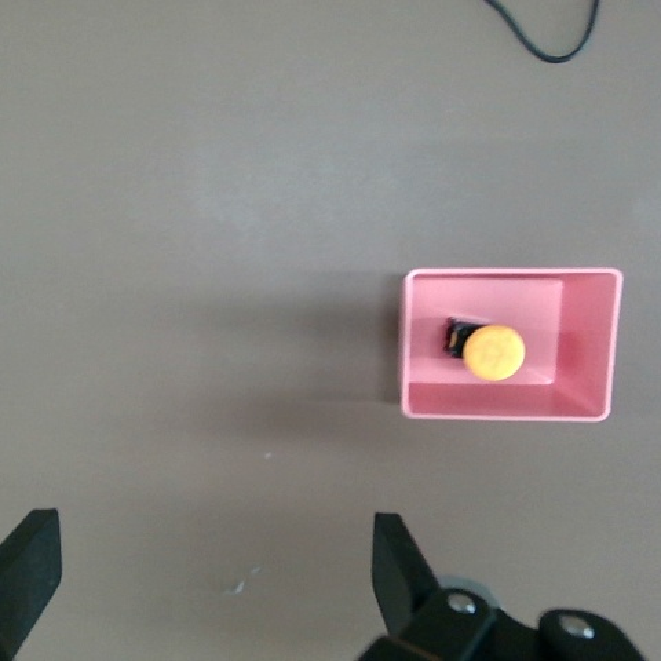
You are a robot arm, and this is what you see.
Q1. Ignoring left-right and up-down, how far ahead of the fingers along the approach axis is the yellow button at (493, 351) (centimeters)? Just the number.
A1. 19.7

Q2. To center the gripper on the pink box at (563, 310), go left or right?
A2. right

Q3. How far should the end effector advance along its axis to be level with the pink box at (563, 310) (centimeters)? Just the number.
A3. 27.2

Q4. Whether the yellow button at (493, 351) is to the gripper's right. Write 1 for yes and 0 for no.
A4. 1

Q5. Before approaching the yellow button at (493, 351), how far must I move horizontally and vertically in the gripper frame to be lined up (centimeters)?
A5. 17.2 right, then 2.4 up

